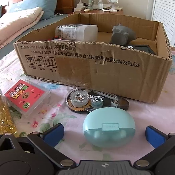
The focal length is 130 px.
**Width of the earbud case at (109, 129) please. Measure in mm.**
~58 mm

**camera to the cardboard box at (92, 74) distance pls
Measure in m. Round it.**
~0.17 m

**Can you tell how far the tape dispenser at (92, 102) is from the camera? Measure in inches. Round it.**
~7 in

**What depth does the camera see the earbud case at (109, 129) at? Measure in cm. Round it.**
~13 cm

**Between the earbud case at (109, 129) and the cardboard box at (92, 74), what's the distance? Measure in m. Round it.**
~0.08 m

